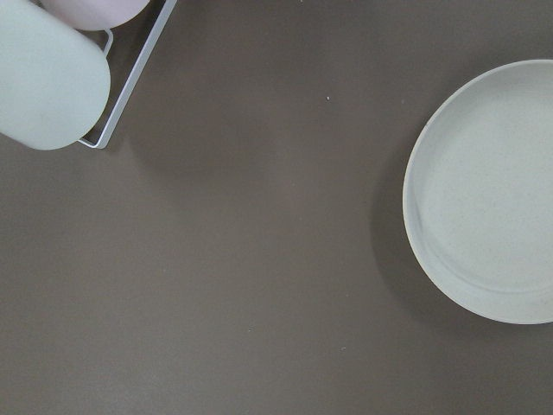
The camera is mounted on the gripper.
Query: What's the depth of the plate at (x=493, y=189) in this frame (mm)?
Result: Approx. 335 mm
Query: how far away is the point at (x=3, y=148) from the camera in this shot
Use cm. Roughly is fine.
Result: Approx. 34 cm
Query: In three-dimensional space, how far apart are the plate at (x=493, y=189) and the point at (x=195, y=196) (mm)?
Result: Approx. 250 mm
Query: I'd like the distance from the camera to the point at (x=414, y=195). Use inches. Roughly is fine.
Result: Approx. 13 in
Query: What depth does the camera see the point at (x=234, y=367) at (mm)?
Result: Approx. 352 mm
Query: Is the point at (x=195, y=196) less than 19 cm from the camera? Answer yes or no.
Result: No
